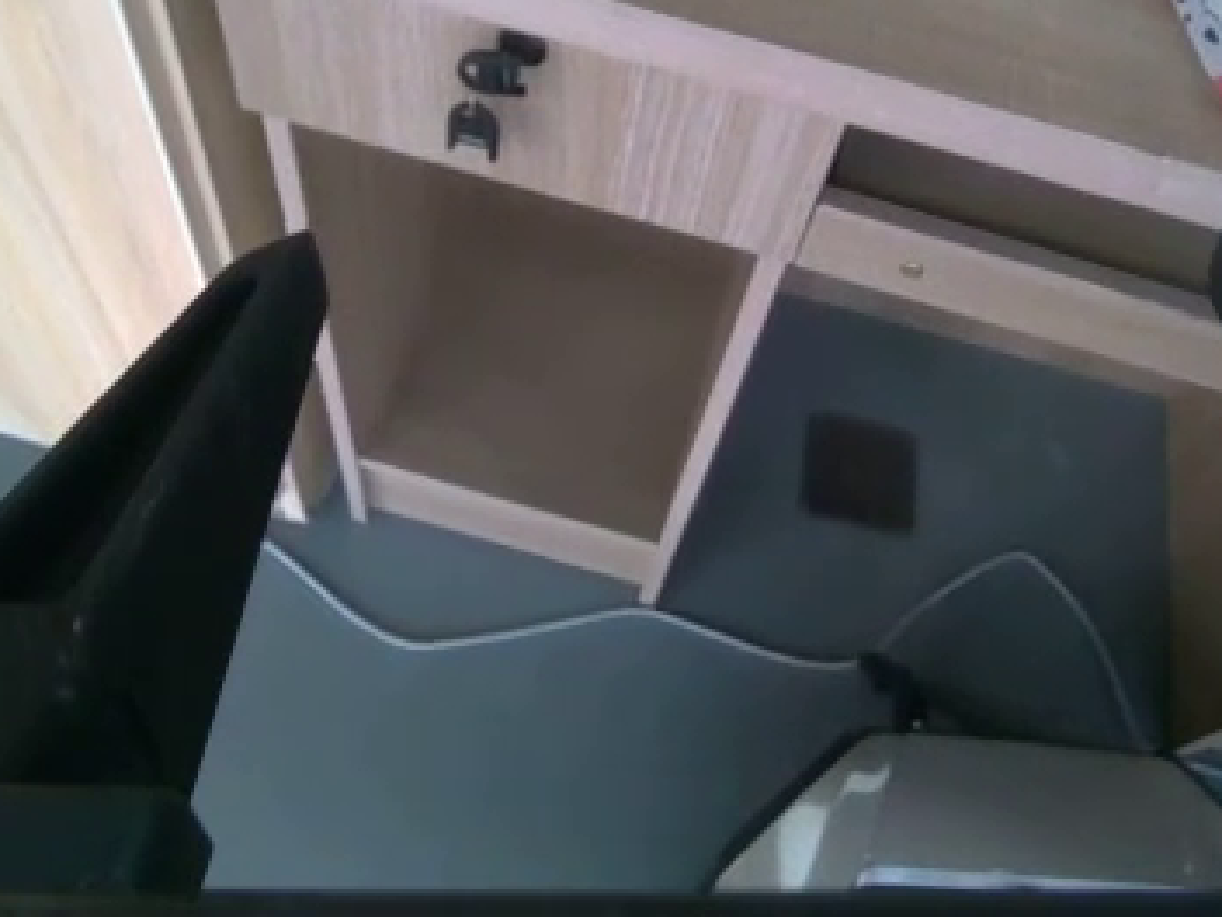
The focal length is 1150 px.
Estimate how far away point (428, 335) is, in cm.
103.3
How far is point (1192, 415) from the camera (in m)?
1.17
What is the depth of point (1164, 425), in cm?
122.1
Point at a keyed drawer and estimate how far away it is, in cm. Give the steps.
Pixel: (637, 140)
Opposite edges: (228, 25), (817, 189)
Size in the image = sqrt((817 - 228)**2 + (189 - 25)**2) = 611 px
Real size ~ 28.6 cm
Distance = focal length * real size / size in the image = 1150 * 28.6 / 611 = 53.8 cm
